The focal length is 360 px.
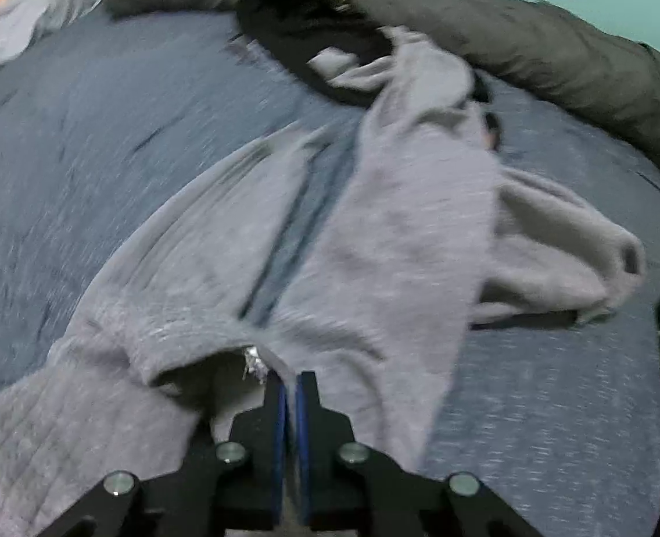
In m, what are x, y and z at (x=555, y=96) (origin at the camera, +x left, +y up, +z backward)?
(-0.533, 0.400, -0.634)

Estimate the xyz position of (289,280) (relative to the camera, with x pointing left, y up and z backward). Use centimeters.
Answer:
(3.7, -1.0, -31.8)

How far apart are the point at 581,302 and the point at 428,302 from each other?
17.0 cm

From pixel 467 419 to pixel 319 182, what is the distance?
0.950 ft

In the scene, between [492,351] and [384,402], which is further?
[492,351]

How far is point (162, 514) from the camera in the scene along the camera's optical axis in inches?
2.09

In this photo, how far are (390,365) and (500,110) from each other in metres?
0.569

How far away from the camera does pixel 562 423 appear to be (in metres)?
0.266

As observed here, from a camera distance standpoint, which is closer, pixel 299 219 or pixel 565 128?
pixel 299 219

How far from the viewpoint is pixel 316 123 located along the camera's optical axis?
1.552ft

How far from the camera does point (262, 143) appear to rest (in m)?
0.402

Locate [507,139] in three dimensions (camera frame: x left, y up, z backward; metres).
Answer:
(-0.305, 0.219, -0.524)

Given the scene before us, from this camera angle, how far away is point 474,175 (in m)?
0.301

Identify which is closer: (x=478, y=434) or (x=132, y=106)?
(x=478, y=434)

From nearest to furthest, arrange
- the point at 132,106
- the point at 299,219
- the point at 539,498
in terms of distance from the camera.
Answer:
the point at 539,498 → the point at 299,219 → the point at 132,106

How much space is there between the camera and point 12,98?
19.14 inches

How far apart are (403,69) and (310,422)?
0.545 m

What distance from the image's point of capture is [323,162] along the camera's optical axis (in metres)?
0.422

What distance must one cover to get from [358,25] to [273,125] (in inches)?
14.35

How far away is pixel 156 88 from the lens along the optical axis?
496 mm

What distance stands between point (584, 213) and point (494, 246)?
104 mm

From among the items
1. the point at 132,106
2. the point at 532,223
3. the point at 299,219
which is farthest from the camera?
the point at 132,106

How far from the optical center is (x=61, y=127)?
425mm
